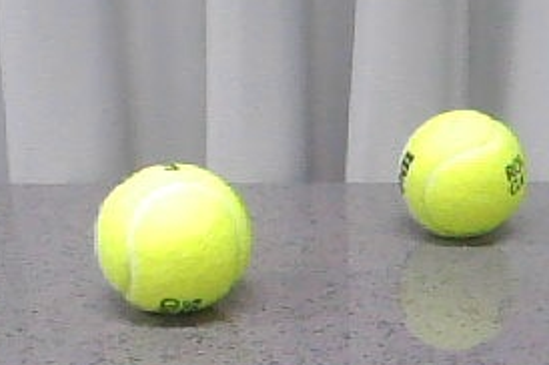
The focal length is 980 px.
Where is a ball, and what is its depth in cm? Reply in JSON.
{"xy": [465, 159], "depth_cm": 52.1}
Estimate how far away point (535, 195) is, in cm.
63.8
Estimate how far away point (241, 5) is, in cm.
64.2
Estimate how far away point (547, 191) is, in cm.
64.8
